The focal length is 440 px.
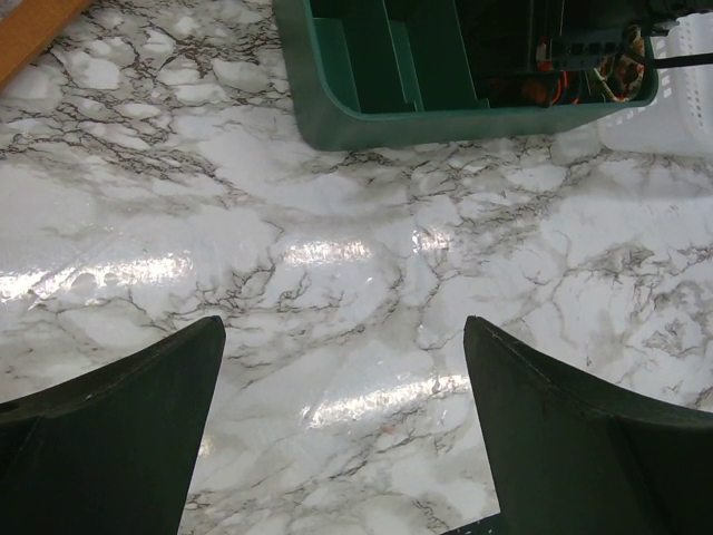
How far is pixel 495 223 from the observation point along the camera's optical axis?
1.289 feet

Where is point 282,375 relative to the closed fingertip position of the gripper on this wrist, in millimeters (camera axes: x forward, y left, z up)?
(161, 48, -54)

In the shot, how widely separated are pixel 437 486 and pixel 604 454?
0.320m

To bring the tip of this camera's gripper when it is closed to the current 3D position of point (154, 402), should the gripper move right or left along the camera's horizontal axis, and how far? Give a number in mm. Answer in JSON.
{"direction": "left", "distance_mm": 42}

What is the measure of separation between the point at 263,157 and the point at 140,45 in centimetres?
10.9

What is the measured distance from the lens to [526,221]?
0.407 m

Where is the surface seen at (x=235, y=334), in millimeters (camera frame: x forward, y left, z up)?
(301, 85, -43)

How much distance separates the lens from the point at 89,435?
78 mm

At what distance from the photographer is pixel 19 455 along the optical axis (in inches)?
2.45

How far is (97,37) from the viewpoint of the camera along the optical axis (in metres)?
0.285

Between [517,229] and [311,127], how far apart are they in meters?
0.214

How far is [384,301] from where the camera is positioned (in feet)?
1.133

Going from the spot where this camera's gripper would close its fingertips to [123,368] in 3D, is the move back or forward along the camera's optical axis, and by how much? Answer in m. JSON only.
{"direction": "back", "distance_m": 0.050}

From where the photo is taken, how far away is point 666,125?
471 millimetres

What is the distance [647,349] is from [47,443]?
20.70 inches

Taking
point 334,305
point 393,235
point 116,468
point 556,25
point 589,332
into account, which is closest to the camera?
point 116,468

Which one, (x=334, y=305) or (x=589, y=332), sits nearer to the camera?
(x=334, y=305)

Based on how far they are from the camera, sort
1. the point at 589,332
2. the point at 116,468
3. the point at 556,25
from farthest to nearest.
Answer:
the point at 589,332
the point at 556,25
the point at 116,468

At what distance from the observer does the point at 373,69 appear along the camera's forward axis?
0.317m

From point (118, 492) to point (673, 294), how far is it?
55.6cm

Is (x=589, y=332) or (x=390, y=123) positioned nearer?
(x=390, y=123)

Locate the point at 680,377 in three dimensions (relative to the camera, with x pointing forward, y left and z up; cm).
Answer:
(47.0, -34.9, -11.4)

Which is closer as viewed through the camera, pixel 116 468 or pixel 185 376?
pixel 116 468

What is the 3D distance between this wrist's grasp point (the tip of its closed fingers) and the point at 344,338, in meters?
0.184

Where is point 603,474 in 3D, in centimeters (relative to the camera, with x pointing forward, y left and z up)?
(6.5, -3.7, -3.0)

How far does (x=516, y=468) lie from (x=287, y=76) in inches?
12.25

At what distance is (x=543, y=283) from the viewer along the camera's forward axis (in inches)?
16.07
